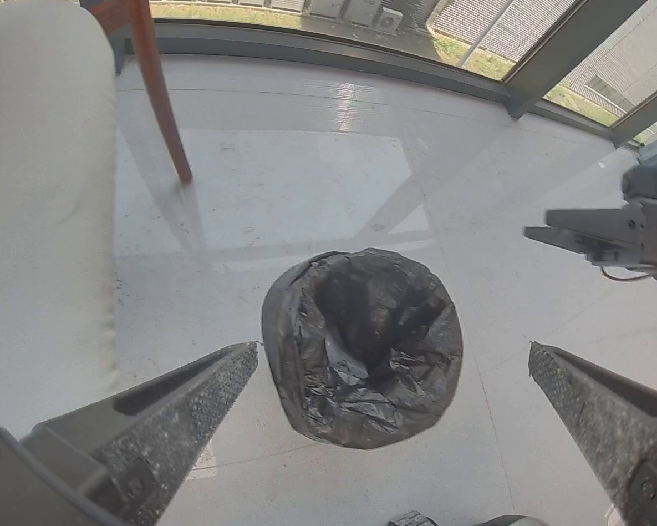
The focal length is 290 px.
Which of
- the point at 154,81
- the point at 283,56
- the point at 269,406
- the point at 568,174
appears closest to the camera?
the point at 154,81

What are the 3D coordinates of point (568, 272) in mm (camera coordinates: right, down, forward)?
(829, 69, 810)

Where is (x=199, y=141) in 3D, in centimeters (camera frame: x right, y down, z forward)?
(-29.1, -25.3, 58.4)

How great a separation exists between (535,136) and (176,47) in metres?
1.40

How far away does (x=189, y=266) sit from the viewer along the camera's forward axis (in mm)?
520

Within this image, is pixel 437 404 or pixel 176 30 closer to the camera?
pixel 437 404

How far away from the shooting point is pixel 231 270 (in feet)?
1.78

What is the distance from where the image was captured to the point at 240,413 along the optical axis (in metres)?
0.48

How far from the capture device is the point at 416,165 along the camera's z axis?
73.8 centimetres

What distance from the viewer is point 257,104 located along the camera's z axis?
25.62 inches

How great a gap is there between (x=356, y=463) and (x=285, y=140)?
2.298 ft

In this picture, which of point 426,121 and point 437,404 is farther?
point 426,121

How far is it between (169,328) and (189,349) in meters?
0.05

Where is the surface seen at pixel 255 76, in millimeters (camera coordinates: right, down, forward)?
(-213, -481, 667)

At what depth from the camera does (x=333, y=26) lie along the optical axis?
671mm

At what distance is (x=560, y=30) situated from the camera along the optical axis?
22.05 inches

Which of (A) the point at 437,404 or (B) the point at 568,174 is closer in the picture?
(A) the point at 437,404

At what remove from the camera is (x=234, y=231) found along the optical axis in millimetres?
563

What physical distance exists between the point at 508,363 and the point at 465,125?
0.78 m

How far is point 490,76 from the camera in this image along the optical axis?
872mm

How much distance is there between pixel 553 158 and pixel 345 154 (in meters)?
1.03

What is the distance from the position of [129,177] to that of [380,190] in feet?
1.84

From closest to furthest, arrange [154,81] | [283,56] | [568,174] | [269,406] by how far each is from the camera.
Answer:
[154,81], [269,406], [283,56], [568,174]
